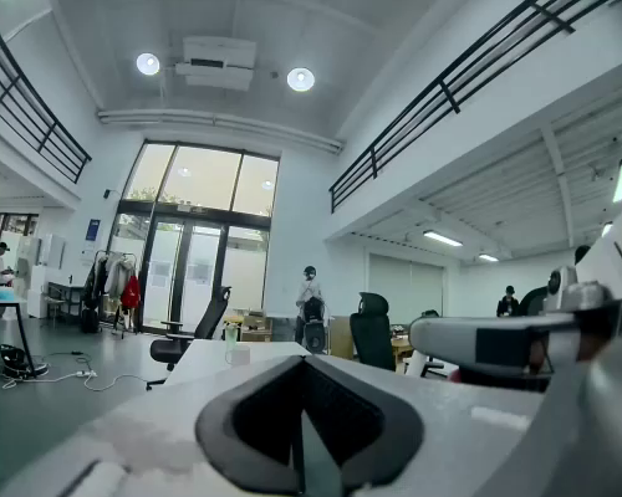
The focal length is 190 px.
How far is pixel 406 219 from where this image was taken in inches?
124.64

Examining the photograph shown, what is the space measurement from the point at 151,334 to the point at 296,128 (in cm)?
540.5

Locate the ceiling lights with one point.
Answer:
(301, 80)

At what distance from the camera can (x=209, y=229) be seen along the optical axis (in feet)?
11.396

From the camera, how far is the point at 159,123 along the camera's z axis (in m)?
3.013

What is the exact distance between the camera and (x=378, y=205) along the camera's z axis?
8.385ft

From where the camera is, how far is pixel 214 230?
350.5 cm

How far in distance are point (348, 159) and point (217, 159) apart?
2937mm

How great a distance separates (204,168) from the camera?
367.6cm

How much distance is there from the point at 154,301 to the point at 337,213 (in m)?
3.969

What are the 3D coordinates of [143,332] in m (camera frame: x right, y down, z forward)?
(-3.201, 1.594, 2.621)

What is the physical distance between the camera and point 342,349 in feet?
11.666

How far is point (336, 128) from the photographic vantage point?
387.3 cm

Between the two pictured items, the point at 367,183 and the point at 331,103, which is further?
the point at 331,103

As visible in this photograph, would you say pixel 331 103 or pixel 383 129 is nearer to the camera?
pixel 383 129

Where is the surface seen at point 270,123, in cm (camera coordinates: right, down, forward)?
(-83.2, -272.6, 362.5)

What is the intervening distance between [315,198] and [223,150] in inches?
96.80
